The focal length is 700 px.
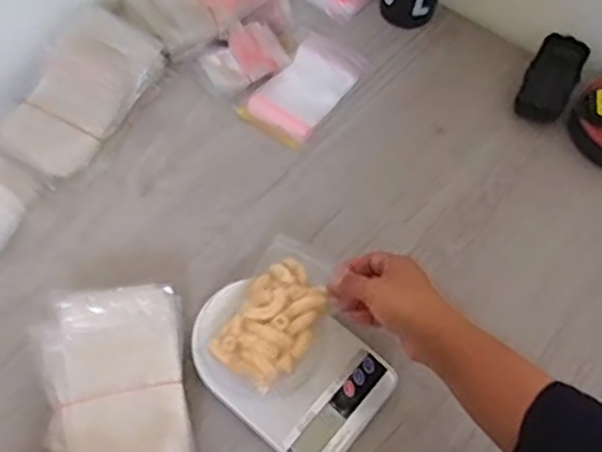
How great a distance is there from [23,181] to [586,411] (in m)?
0.57

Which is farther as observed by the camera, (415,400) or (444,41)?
(444,41)

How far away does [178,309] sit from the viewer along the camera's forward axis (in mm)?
689

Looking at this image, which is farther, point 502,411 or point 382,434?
point 382,434

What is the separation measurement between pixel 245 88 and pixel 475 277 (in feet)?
1.10

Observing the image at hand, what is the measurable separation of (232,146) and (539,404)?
1.421 feet

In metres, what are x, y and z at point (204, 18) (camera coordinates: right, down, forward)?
(-0.115, -0.249, 0.825)

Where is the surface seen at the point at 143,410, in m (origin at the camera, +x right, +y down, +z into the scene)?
(-0.139, 0.163, 0.615)

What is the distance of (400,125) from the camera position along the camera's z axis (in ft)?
2.69

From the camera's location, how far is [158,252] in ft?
2.40

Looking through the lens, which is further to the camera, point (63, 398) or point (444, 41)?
point (444, 41)

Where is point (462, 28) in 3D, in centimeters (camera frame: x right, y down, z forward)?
(19.7, -24.4, 88.7)

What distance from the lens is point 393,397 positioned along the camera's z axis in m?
0.68

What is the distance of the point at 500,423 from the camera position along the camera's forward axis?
1.787ft

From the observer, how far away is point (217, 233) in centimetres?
75.6

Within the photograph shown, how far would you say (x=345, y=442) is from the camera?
65.6 cm

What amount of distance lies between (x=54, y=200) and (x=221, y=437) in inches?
12.21

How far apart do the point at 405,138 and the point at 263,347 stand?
316mm

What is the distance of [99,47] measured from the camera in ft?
2.44

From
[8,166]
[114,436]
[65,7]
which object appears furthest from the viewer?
[65,7]

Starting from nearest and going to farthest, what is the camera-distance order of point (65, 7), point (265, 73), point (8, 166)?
point (8, 166)
point (265, 73)
point (65, 7)

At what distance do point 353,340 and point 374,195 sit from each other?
6.75 inches

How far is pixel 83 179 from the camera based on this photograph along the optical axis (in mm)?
760
